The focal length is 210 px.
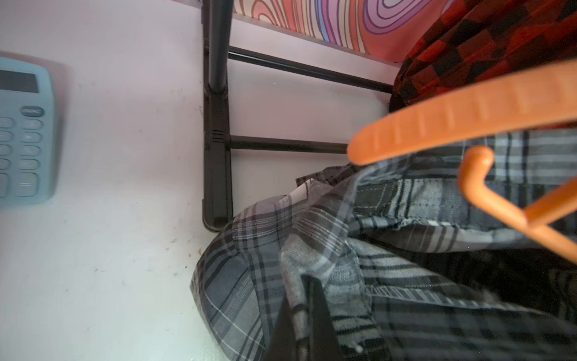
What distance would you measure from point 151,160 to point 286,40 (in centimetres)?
35.9

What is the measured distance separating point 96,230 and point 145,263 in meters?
0.065

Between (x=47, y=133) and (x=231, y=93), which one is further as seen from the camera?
(x=231, y=93)

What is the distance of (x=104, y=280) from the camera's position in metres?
0.241

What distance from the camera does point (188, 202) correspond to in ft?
0.964

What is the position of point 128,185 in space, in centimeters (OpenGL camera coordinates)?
(-20.6, -0.7, -27.3)

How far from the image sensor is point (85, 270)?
23.7 centimetres

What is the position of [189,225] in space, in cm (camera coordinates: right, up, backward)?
(-13.4, -5.7, -28.6)

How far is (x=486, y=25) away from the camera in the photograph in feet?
1.098

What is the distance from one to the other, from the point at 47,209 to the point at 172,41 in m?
0.282

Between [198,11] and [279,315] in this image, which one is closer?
[279,315]

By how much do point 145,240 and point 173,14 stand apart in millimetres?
357

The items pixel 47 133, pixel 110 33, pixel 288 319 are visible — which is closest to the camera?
pixel 288 319

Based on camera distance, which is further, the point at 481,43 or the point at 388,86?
the point at 388,86

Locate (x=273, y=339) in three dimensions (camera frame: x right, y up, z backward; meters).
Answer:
(-0.005, -0.046, -0.066)

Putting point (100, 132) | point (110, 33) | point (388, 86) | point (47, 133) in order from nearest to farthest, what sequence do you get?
1. point (47, 133)
2. point (100, 132)
3. point (110, 33)
4. point (388, 86)

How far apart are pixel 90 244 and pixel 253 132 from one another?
0.823 ft

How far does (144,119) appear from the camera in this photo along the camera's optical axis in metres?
0.303

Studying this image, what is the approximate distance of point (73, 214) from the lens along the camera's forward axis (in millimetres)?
247

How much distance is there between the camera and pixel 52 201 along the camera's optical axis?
0.796ft

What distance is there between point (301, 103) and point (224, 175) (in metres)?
0.221

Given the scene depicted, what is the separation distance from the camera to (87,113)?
28.0 centimetres

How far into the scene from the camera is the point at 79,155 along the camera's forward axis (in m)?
0.264
